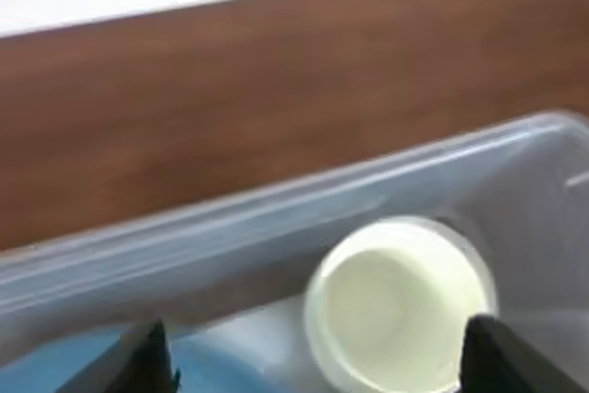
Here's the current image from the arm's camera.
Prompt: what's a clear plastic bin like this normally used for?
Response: it's normally used for storing or carrying things.

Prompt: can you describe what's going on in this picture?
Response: a clear plastic bin sits on a brown wood-look surface, with a pale cream round cup-like item and part of something blue and rounded inside it. two dark gripper fingertips show at the bottom of the view. the whole picture is pretty blurry.

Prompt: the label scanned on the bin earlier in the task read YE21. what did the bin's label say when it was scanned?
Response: it said YE21

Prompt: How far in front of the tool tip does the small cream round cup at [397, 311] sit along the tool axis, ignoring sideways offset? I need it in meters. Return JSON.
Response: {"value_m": 0.116}

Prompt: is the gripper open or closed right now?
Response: it's open, with a wide gap between the fingers.

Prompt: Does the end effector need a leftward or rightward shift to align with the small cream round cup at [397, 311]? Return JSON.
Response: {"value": "right"}

